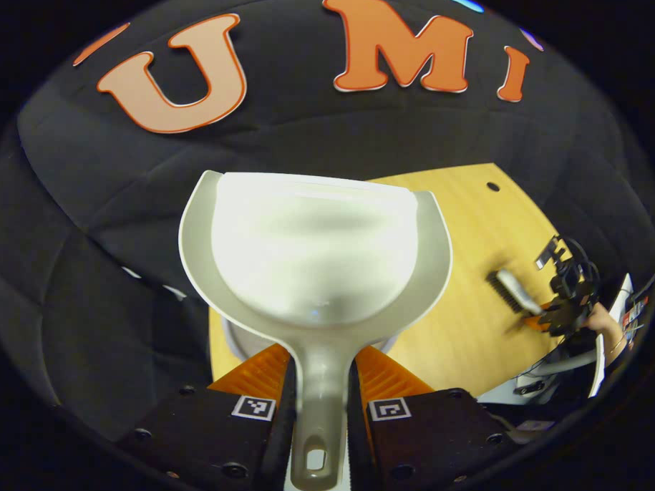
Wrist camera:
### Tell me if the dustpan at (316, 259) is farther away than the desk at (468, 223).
No

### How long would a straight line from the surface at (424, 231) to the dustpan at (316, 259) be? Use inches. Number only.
4

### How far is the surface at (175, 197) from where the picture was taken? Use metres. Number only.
0.37

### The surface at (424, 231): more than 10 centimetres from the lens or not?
Yes

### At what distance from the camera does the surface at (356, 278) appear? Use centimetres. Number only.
17

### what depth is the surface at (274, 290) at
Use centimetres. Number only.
15

